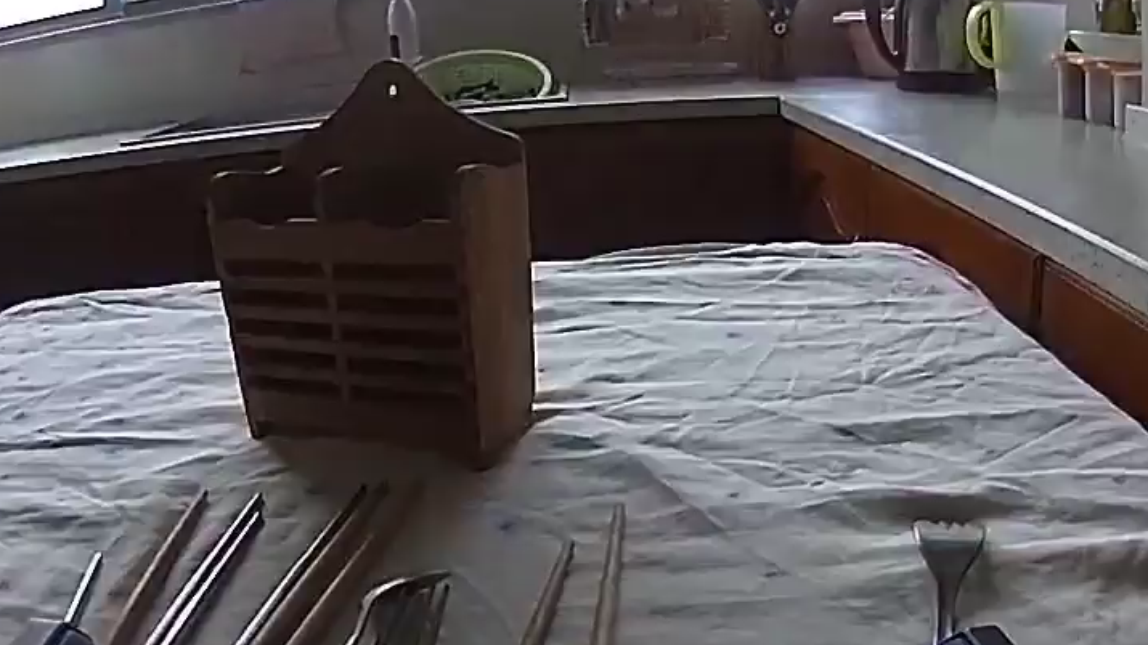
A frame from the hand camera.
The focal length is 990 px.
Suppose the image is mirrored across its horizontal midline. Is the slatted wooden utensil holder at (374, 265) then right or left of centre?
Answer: Left.
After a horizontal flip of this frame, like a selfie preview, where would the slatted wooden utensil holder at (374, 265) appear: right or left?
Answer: Right.
